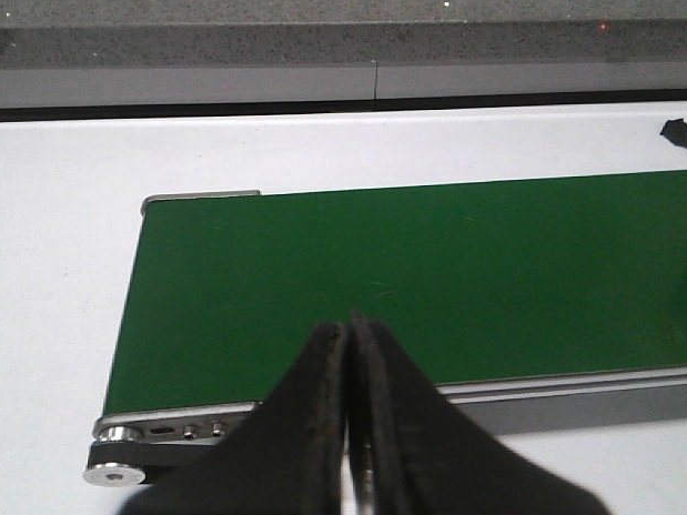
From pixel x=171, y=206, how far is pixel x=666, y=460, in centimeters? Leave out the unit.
34.5
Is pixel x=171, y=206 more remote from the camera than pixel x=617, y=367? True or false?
True.
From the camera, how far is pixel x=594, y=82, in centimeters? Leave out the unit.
55.1
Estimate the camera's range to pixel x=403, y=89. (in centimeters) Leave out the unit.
54.2
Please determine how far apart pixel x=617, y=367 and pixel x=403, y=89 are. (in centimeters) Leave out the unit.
34.7
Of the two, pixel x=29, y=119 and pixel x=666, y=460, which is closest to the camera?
pixel x=666, y=460
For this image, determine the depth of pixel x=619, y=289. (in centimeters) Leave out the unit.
32.7
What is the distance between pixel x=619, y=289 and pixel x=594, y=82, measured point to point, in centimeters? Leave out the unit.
31.3
